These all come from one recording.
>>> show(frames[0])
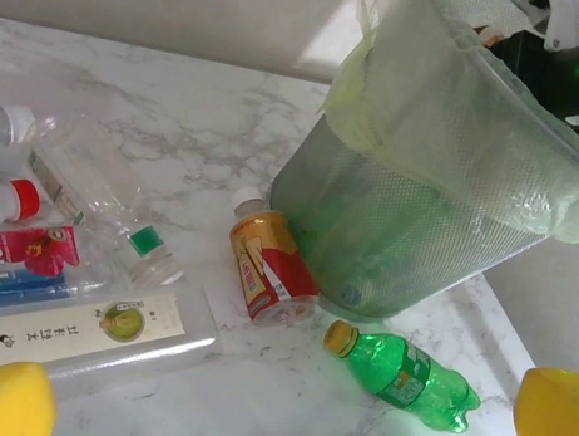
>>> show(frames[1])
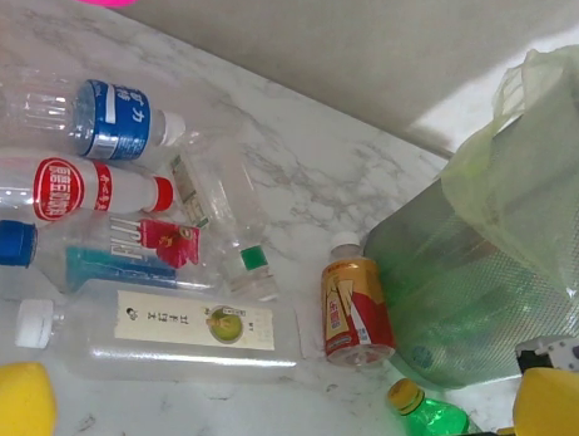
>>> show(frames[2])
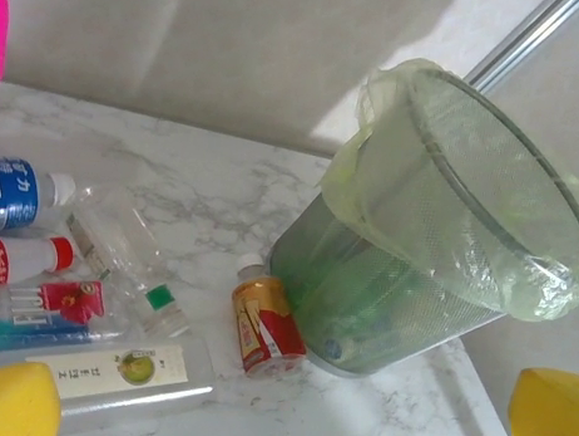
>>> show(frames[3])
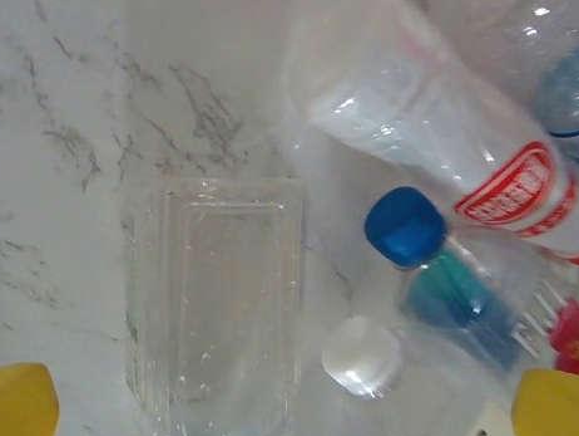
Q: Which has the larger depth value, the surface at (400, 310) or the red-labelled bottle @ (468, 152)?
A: the surface at (400, 310)
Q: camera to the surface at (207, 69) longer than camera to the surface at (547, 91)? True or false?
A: false
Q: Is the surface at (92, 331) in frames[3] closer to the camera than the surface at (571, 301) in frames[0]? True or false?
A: true
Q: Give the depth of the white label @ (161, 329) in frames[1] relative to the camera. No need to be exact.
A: 33 cm
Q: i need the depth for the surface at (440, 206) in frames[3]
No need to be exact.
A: 22 cm
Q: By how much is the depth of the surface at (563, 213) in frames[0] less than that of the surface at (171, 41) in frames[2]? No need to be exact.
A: 25 cm
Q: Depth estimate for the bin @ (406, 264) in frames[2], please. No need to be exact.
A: 44 cm
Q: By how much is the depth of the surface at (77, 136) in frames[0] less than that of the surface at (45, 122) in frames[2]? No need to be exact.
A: 15 cm
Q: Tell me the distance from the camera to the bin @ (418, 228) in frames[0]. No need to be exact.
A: 40 cm
